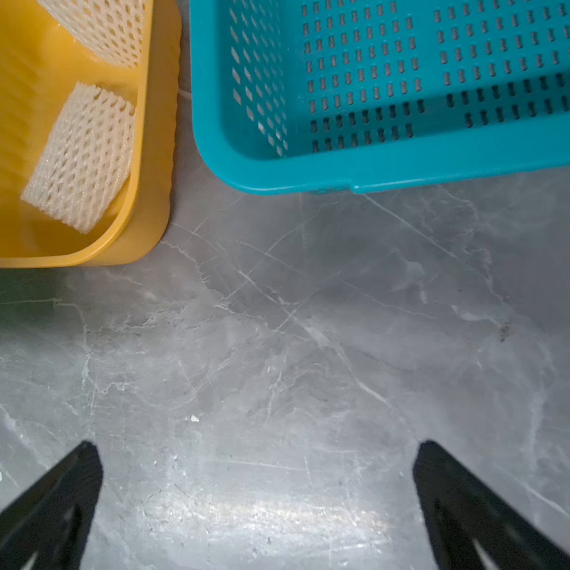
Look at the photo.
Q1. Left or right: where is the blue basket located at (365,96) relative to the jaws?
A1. Looks like right.

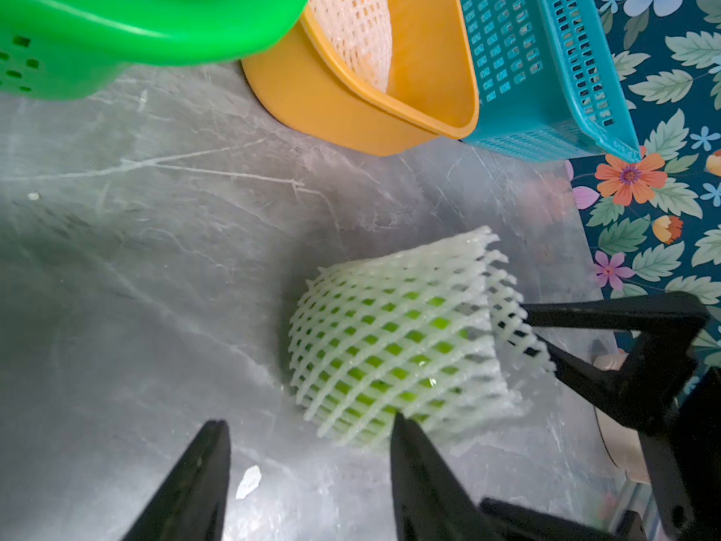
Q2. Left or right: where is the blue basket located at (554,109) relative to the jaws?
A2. Looks like right.

